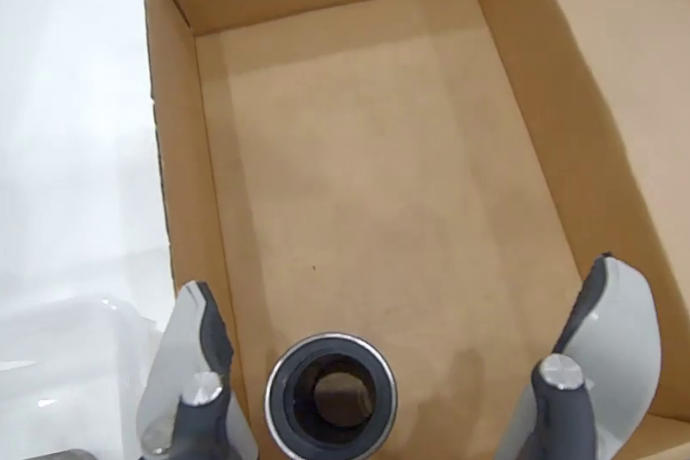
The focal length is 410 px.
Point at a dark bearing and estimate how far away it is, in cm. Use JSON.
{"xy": [332, 390], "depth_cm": 21.6}
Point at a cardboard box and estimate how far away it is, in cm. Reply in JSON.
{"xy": [414, 106], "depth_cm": 26.4}
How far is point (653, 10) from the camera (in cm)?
25.5
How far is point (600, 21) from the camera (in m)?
0.216
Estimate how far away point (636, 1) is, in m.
0.247
